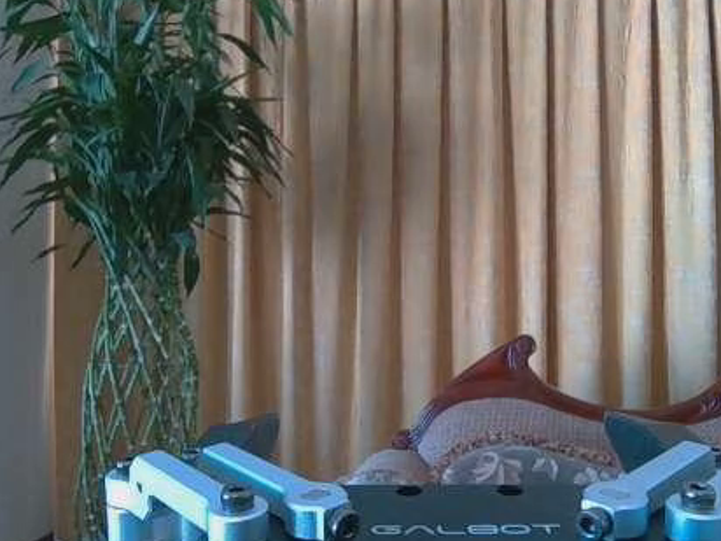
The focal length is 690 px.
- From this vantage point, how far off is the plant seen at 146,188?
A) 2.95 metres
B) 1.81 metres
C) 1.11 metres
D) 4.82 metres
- B
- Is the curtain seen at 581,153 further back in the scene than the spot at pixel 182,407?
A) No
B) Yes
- B
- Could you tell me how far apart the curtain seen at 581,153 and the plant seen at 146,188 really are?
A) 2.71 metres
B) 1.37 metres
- B
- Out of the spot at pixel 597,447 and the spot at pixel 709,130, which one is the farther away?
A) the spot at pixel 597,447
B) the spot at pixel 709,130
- B
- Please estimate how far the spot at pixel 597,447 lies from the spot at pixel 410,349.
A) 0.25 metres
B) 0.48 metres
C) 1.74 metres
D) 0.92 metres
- D
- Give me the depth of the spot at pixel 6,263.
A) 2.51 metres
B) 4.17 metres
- A
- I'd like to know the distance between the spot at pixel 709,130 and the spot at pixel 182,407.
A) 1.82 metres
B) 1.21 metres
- A
